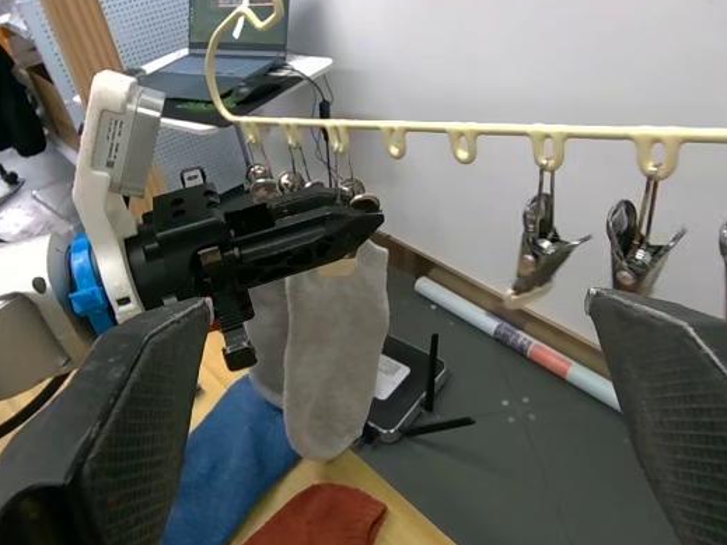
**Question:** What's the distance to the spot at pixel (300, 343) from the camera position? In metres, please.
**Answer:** around 0.344 m

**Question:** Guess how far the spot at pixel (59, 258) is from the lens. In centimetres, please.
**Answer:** around 22.8 cm

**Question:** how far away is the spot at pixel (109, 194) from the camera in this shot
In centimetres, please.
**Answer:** around 21.1 cm

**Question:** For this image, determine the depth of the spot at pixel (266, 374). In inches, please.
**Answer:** around 15.7 in

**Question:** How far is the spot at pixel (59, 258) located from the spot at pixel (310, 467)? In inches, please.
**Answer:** around 9.4 in

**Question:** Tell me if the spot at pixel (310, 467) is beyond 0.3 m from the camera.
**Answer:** yes

